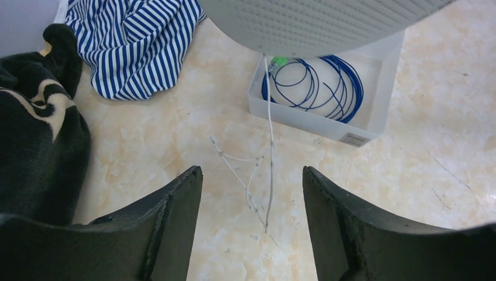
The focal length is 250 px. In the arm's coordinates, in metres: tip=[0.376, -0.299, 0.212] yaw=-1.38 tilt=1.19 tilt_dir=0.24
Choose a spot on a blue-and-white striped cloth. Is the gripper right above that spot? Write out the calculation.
Blue-and-white striped cloth: pixel (133, 32)
Where the gripper would land: (268, 201)
Offset right in the picture ≈ -0.192 m
Offset up in the picture ≈ 0.237 m
Picture right, in the arm's axes = (cos(yaw), sin(yaw)) = (cos(-1.38), sin(-1.38)) = (0.190, -0.982)
Picture up, in the arm's axes = (-sin(yaw), cos(yaw)) = (0.982, 0.190)
Move = offset right * picture right + offset up * picture up = -0.192 * (0.190, -0.982) + 0.237 * (0.982, 0.190) = (0.196, 0.234) m
Target = tip + move = (0.376, -0.299) + (0.196, 0.234) = (0.572, -0.065) m
Length of the move = sqrt(0.196^2 + 0.234^2) = 0.305 m
Lined up (within 0.02 m)? 0.305 >= 0.02, so no
